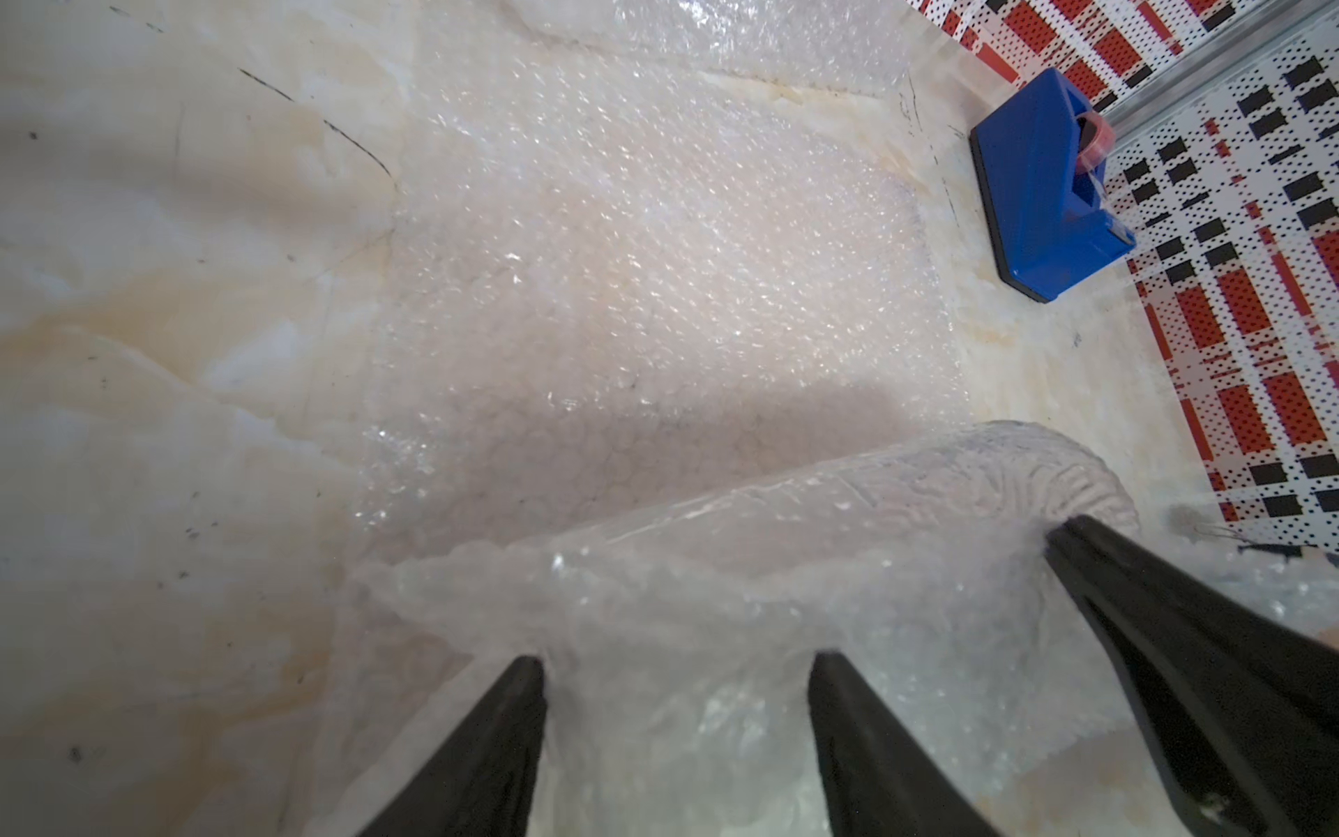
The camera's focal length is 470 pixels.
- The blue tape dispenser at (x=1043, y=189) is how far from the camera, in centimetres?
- Looks like 34.6 centimetres.
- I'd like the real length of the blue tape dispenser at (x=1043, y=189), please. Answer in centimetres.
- Roughly 15.8 centimetres at its longest.
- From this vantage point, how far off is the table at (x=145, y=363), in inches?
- The depth is 4.5 inches.
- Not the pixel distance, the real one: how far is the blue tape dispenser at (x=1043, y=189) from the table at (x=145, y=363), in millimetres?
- approx 486 millimetres
